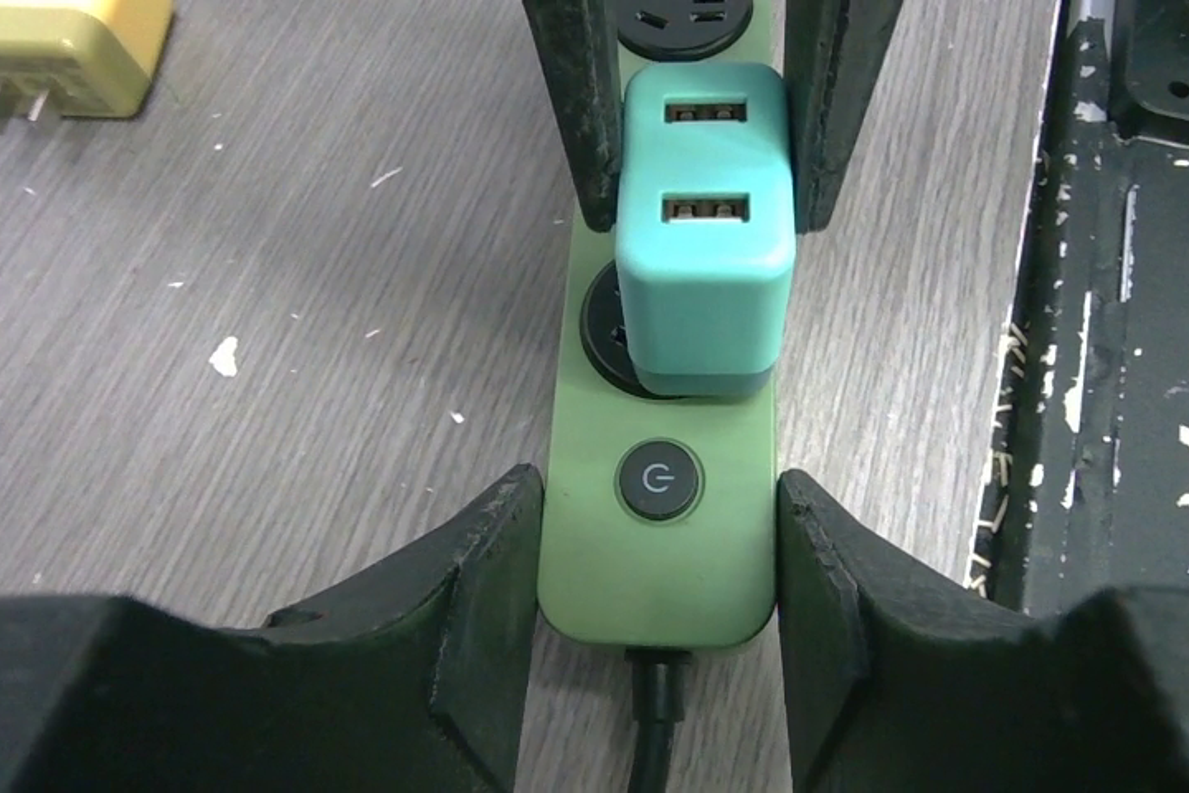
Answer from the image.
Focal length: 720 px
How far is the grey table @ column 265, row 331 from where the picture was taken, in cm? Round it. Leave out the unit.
18
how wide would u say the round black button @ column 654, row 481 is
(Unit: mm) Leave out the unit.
15
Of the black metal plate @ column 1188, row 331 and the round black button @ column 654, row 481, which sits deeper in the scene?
black metal plate
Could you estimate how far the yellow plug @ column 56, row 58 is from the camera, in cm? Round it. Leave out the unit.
19
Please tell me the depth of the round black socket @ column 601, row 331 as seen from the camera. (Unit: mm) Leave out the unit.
143
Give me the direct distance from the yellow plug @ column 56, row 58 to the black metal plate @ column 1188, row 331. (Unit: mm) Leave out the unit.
305
